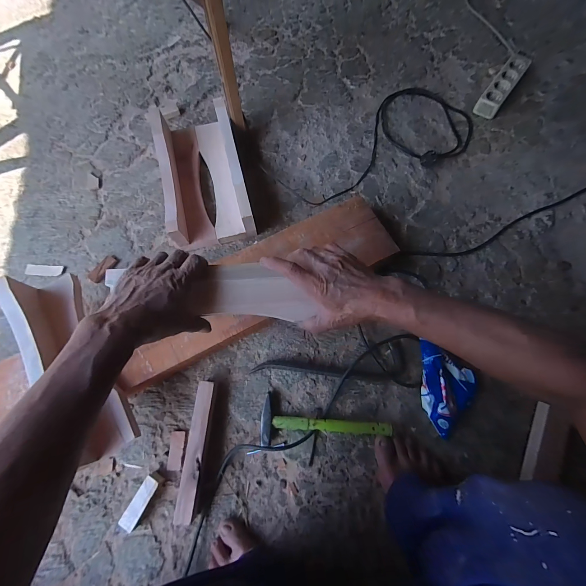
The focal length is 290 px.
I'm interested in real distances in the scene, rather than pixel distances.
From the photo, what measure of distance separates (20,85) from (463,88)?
48.22 inches

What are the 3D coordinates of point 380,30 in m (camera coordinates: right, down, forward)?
(0.266, -0.794, 0.866)

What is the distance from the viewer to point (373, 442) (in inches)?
20.76

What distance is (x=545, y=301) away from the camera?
0.603 meters

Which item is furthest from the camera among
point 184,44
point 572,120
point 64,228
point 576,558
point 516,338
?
point 184,44

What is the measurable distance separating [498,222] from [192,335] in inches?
28.46

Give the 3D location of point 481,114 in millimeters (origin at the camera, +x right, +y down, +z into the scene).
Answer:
(486, -461, 738)

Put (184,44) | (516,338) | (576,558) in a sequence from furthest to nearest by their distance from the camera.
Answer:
1. (184,44)
2. (516,338)
3. (576,558)

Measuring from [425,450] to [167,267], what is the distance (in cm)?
53.2

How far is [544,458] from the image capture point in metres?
0.485

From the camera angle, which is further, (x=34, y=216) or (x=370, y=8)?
(x=370, y=8)

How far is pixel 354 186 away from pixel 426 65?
1.587 ft

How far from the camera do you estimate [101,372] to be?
0.277 m

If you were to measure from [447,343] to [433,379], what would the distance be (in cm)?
22.1

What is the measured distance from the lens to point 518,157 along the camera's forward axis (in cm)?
71.5

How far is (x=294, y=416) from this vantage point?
1.727ft

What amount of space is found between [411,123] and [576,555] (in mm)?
866

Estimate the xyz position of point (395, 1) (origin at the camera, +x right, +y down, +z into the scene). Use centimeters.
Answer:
(31.9, -90.9, 89.3)

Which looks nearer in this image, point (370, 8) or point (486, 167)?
point (486, 167)

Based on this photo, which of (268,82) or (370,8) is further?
(370,8)

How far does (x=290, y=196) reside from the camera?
687mm

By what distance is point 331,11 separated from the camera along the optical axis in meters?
0.874

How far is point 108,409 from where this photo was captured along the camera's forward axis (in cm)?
44.1
